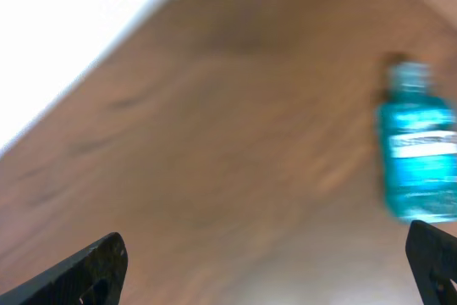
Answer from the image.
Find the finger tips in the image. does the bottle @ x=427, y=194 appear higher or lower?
higher
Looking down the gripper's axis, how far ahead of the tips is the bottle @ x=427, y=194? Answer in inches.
6.9
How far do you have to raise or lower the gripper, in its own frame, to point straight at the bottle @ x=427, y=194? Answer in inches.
down 3.6
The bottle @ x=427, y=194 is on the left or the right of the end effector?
right
